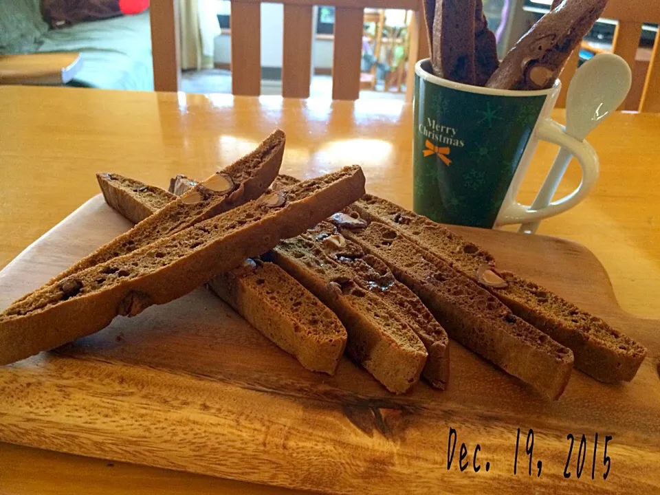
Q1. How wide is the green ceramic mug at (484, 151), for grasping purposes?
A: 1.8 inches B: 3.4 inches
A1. B

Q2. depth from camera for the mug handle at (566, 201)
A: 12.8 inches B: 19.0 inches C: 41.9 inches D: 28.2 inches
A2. B

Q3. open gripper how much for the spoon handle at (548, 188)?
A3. 0.4 inches

